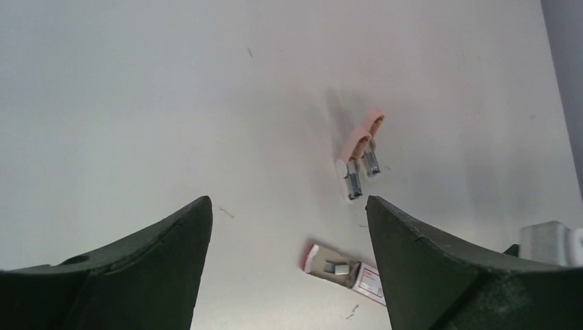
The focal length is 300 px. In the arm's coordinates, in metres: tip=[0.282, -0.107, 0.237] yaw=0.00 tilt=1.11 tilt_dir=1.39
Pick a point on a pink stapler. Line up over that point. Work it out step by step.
Pink stapler: pixel (361, 148)
Where the gripper would land: (227, 215)
Error right in the picture: about 0.165 m
Error up in the picture: about 0.089 m
Picture right, in the arm's axes = (cos(yaw), sin(yaw)) = (cos(0.00), sin(0.00)) = (1.000, 0.000)
Picture up, in the arm's axes = (-sin(yaw), cos(yaw)) = (0.000, 1.000)
Move = error right * picture right + error up * picture up = 0.165 * (1.000, 0.000) + 0.089 * (0.000, 1.000) = (0.165, 0.089) m
New position = tip + move = (0.282, -0.107) + (0.165, 0.089) = (0.447, -0.018) m
Length of the move = sqrt(0.165^2 + 0.089^2) = 0.187 m
Lined up to begin with (within 0.02 m)? 0.187 >= 0.02, so no
